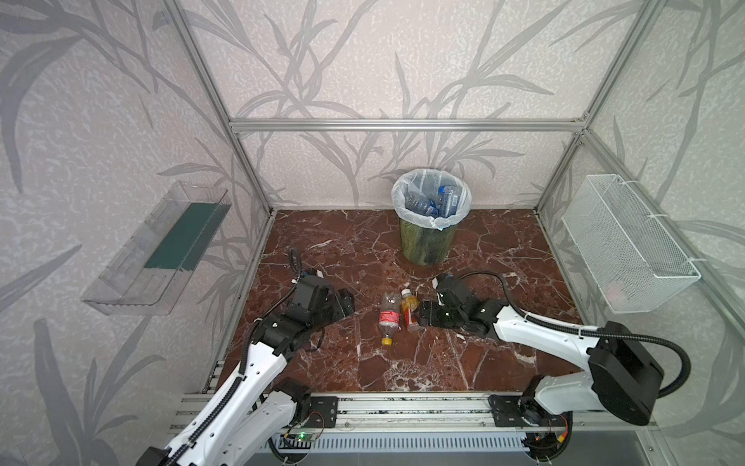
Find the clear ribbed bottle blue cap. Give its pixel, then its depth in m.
(451, 195), 0.913 m
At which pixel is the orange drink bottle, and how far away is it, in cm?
(409, 302), 89.8 cm
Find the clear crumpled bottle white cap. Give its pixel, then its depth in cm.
(415, 200), 97.8 cm
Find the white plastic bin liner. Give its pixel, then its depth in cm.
(430, 178), 98.8 cm
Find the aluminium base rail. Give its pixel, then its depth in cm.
(329, 421), 73.3 cm
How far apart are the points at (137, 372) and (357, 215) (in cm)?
81.5
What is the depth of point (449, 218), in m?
0.852
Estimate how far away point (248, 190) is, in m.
1.145
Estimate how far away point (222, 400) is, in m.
0.435
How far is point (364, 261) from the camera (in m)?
1.068
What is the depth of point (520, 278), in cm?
102.4
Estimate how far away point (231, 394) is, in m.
0.442
